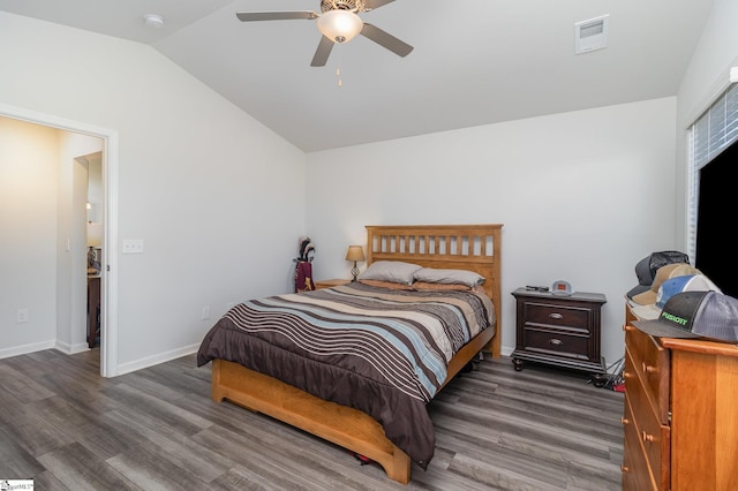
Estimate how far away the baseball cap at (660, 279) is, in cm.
148.6
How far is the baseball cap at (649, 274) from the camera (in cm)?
186.4
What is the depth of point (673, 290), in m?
1.18
